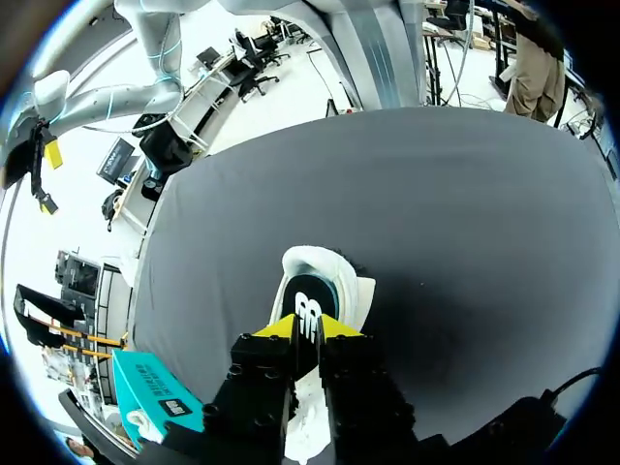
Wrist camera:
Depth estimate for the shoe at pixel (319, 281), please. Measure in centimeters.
17.6

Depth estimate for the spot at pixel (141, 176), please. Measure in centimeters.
183.1

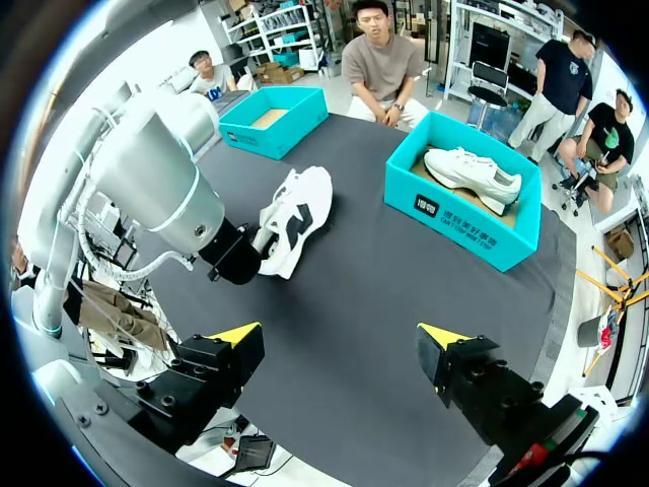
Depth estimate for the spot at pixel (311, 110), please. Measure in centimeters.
65.0

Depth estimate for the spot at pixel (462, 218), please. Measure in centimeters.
39.0

